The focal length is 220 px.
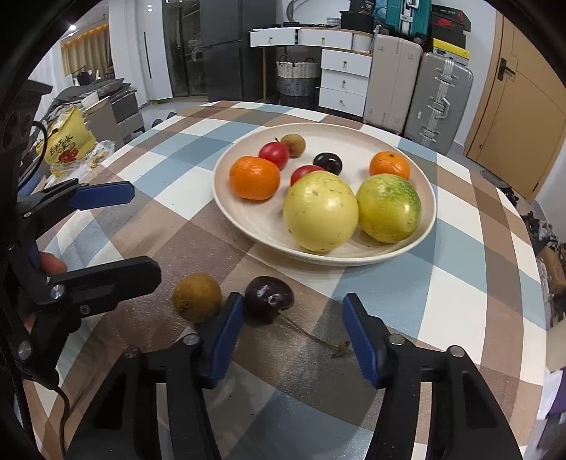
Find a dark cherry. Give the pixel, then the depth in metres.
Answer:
(268,299), 0.119 metres

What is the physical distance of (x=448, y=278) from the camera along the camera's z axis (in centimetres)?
14.9

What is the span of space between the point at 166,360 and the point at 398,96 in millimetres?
1650

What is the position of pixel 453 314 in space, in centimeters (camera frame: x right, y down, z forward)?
(12.6, 5.4, 13.0)

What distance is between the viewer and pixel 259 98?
1756 millimetres

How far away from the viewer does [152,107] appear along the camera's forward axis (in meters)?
2.193

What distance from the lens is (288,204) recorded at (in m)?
0.139

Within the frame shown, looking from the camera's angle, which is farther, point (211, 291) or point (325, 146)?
point (325, 146)

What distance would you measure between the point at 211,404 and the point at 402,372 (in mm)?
107

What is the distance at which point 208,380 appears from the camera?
60 millimetres

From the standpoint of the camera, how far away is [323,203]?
0.126 metres

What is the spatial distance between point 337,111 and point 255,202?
170.2cm

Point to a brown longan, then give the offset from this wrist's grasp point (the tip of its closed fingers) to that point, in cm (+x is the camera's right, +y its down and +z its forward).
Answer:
(196, 297), offset (-5.5, -0.7, -1.9)

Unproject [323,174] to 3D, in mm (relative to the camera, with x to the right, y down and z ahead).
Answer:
(20, -46, 135)

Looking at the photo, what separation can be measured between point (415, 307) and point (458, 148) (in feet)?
7.025

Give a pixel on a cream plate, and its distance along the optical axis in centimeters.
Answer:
[255, 219], 17.7 centimeters

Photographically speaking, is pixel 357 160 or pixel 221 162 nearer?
pixel 221 162

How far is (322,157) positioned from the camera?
0.651 ft

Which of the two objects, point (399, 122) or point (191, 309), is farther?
point (399, 122)

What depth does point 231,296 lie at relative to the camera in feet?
0.352

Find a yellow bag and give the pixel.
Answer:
(69, 141)
